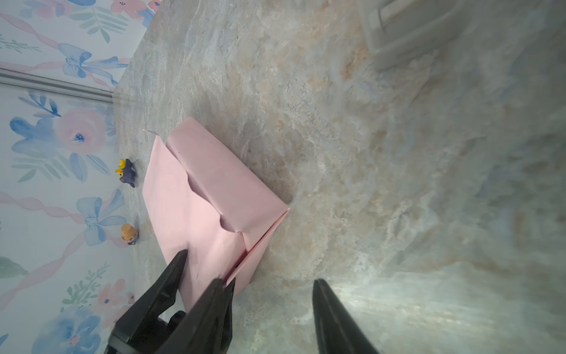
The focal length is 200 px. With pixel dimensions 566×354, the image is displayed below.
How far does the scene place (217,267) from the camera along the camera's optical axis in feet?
0.572

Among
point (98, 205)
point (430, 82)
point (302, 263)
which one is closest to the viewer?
point (430, 82)

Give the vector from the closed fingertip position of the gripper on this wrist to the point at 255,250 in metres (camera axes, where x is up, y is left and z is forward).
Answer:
(-0.012, 0.015, 0.088)

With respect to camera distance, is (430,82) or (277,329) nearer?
(430,82)

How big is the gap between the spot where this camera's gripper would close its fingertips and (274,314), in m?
0.181

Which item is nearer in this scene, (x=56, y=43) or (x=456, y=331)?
(x=456, y=331)

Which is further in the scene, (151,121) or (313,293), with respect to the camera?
(151,121)

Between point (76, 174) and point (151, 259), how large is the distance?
1.233ft

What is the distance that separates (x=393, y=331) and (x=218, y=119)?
0.297 metres

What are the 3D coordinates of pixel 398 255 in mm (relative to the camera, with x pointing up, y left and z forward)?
(-58, -101, 155)

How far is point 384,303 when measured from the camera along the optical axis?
0.163 metres

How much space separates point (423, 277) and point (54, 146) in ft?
2.921

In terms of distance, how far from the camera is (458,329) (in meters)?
0.135

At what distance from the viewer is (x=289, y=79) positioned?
8.50 inches

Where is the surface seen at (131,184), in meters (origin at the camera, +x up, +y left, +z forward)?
(-0.018, 0.382, 0.547)

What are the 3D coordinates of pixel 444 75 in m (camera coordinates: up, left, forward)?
(0.066, -0.121, 0.137)

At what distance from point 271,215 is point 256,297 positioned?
0.136m

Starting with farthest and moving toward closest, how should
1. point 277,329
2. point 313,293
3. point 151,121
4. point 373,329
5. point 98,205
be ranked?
1. point 98,205
2. point 151,121
3. point 277,329
4. point 373,329
5. point 313,293

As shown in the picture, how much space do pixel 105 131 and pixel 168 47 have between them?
0.494 metres

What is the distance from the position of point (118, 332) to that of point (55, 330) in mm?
614

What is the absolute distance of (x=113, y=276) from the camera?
63.7cm

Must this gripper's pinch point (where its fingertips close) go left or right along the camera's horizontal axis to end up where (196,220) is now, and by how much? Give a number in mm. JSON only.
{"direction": "left", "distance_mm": 73}

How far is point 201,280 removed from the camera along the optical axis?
7.59 inches

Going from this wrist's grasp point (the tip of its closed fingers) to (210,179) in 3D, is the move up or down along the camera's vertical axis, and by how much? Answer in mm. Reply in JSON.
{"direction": "up", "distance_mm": 49}

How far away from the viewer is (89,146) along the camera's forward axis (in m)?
0.652

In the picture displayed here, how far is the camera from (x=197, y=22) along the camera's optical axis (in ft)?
1.050

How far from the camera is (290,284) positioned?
0.734 feet
